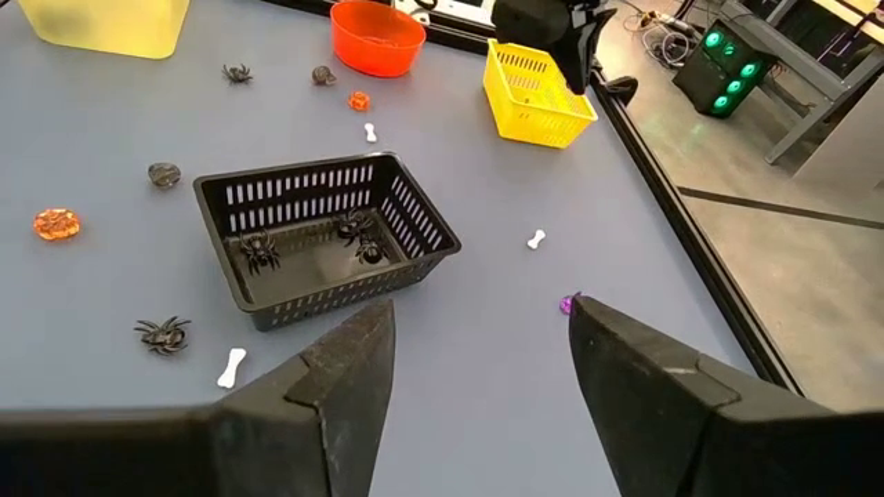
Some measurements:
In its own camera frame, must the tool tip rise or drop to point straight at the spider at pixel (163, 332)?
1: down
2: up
1

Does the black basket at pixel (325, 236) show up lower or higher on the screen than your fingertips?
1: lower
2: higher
2

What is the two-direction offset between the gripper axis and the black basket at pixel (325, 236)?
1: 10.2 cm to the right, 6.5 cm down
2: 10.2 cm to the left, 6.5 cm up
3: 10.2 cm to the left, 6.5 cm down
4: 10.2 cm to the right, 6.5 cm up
3

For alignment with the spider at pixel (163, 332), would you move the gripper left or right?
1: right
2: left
2

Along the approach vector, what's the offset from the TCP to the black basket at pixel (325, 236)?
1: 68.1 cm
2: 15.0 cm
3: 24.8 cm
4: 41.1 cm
3

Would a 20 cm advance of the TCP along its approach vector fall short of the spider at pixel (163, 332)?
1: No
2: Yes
1

